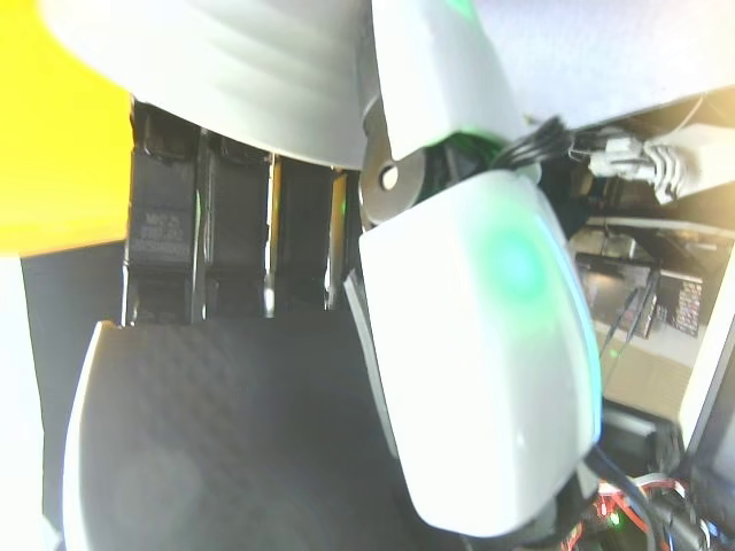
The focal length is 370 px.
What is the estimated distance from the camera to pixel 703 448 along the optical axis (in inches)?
14.48

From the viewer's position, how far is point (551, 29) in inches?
7.37

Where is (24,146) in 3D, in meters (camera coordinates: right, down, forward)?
(-0.136, -0.059, 0.136)

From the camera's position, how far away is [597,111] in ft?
0.954

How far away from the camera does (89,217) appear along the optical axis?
6.77 inches

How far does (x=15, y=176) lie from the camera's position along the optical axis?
0.132 m

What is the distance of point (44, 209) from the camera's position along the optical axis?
5.67 inches

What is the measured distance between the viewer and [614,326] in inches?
85.28

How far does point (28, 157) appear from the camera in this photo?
137 mm

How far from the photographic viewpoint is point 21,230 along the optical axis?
0.133 metres
